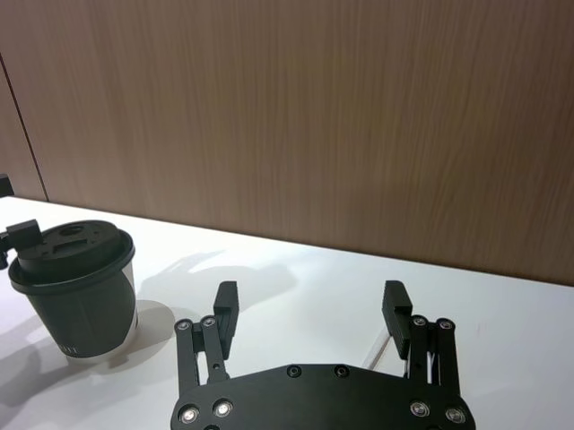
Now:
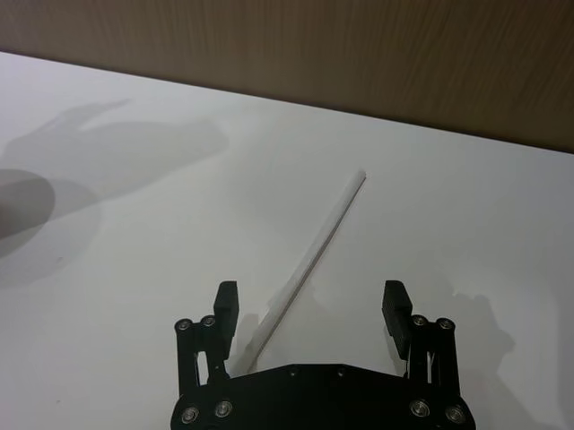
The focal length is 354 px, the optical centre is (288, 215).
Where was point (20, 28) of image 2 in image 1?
[154, 202]
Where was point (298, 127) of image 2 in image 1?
[349, 269]
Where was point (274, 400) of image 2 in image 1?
on the gripper
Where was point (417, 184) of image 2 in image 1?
[448, 315]
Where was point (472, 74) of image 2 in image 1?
[482, 228]
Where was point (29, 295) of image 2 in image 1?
[160, 389]
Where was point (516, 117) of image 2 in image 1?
[527, 259]
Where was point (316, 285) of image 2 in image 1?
hidden
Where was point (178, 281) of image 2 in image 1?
hidden
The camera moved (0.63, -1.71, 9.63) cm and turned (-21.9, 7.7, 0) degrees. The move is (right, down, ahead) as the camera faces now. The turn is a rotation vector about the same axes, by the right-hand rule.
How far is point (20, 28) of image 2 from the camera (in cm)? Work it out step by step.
Match in image 1: (154, 202)
Lens distortion: small
Corrected for the turn = (154, 202) rotated by (21.9, -7.7, 0) degrees = (79, 51)
Disparity in x = 79 − 20 = 59 px
Pixels from centre = 79 − 288 = -209 px
Depth = (focal length × move right − pixels from centre × move ahead) ÷ disparity = (354 × 0.63 − (-209) × 9.63) ÷ 59 = (223.02 − (-2012.67)) ÷ 59 = 2235.69 ÷ 59 = 37.9 cm
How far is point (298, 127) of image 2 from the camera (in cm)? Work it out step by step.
Match in image 1: (349, 269)
Lens distortion: small
Corrected for the turn = (349, 269) rotated by (21.9, -7.7, 0) degrees = (301, 132)
Disparity in y = 132 − 127 = 5 px, too small to triangulate
Estimated depth ≈ 32.5 cm
